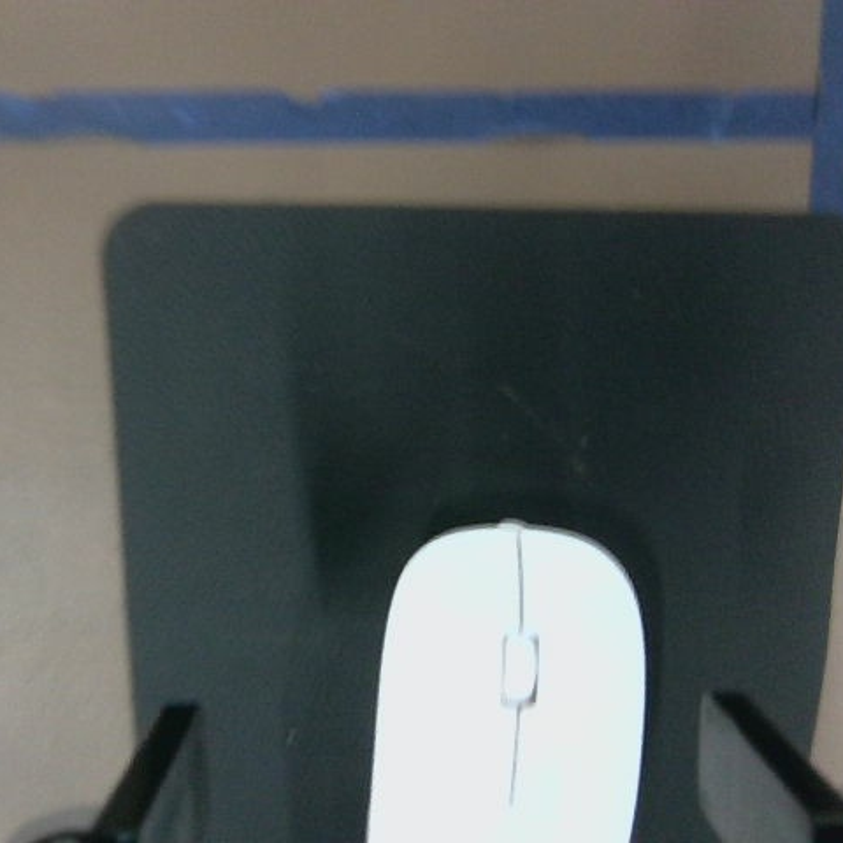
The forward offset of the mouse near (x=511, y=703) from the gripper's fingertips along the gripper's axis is 0.006 meters.
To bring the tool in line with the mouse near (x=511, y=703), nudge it right.
